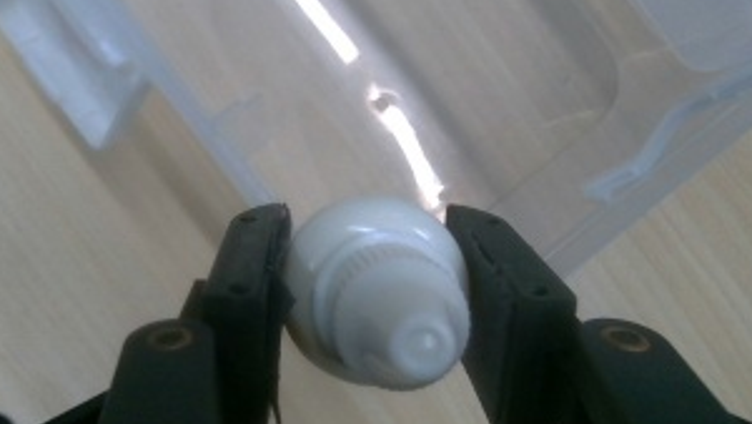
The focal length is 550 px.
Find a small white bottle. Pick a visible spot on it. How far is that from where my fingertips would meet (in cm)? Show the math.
Where the fingertips would meet: at (355, 242), depth ≈ 11.2 cm
Small white bottle: at (374, 272), depth ≈ 7.7 cm
Ahead = object depth - fingertip depth = 7.7 - 11.2 = -3.5 cm
Right of the fingertips ≈ 0.0 cm
Down from the fingertips ≈ 0.2 cm
Distance = √(ahead² + right² + down²) = √((-3.5)² + 0.0² + 0.2²) = 3.5 cm
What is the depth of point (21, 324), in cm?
25.2
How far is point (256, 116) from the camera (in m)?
0.26
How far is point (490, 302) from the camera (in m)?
0.08
